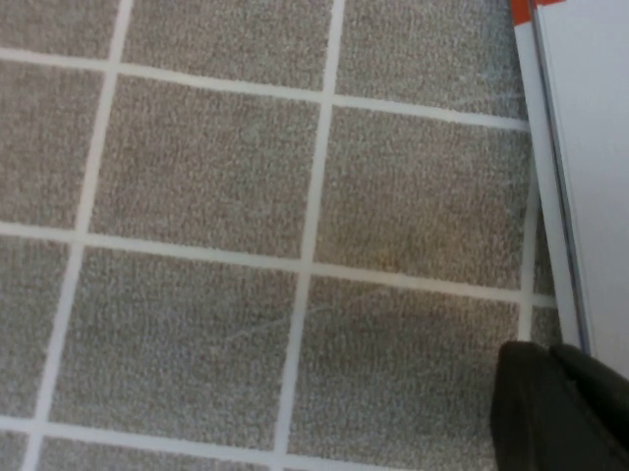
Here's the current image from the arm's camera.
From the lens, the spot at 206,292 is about 13.6 centimeters away.
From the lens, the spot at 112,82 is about 14.8 centimeters away.
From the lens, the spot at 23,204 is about 14.0 centimeters away.
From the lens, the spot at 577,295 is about 13.7 centimeters away.
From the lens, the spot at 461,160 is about 14.7 centimeters away.
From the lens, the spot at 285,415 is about 13.1 centimeters away.
